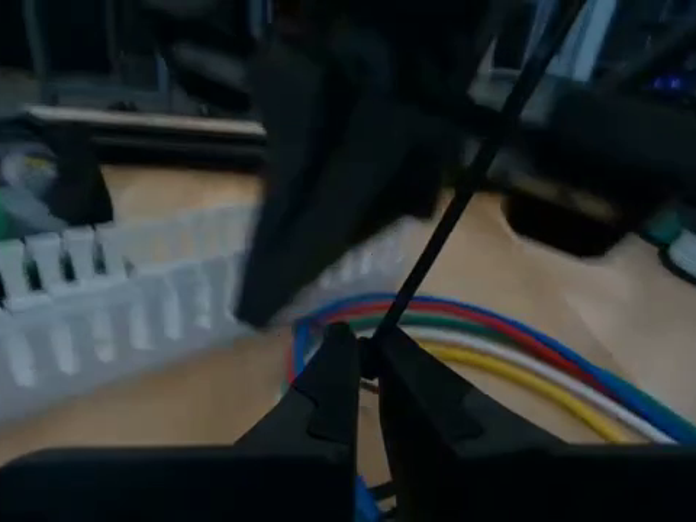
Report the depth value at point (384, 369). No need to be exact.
~9 cm.
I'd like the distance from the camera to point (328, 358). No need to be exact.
~8 cm.
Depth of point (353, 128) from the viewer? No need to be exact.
~14 cm.
